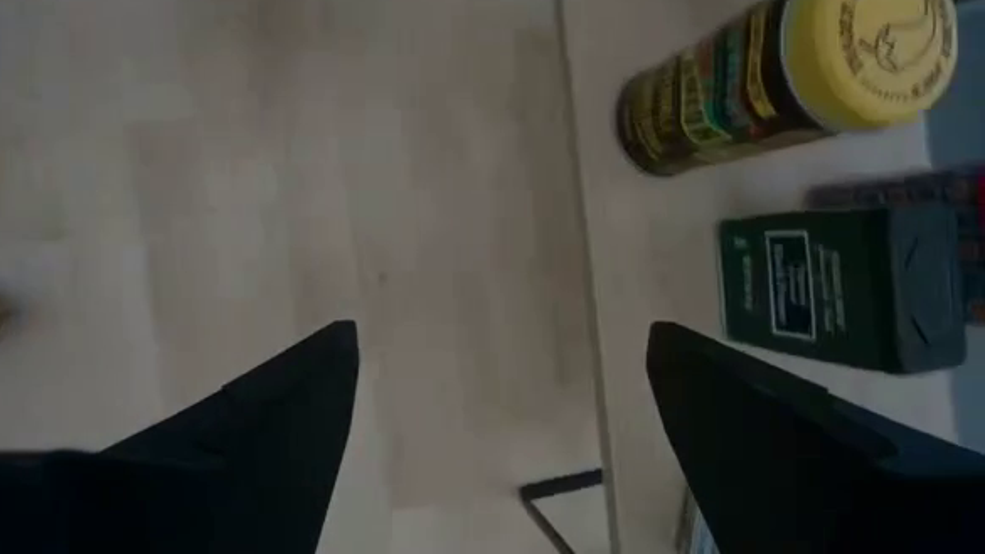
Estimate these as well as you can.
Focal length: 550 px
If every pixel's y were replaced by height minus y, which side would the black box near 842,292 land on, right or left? right
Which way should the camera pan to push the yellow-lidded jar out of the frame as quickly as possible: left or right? left
